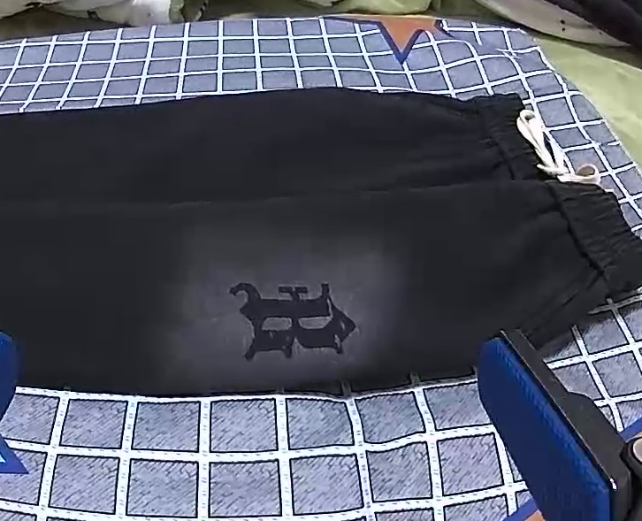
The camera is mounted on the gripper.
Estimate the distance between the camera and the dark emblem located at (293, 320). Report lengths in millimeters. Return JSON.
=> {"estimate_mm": 322}
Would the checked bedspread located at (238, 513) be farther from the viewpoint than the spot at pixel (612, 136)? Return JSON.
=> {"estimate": false}
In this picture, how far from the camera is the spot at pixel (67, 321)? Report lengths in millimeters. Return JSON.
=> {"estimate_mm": 308}
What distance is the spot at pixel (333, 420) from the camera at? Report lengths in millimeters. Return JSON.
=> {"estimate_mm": 304}
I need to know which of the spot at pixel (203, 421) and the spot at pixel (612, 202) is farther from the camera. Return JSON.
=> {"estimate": "spot at pixel (612, 202)"}
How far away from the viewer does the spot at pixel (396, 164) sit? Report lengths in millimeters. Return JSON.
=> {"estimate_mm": 452}
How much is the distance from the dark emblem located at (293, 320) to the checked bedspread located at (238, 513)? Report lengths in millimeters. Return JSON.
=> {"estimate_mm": 117}
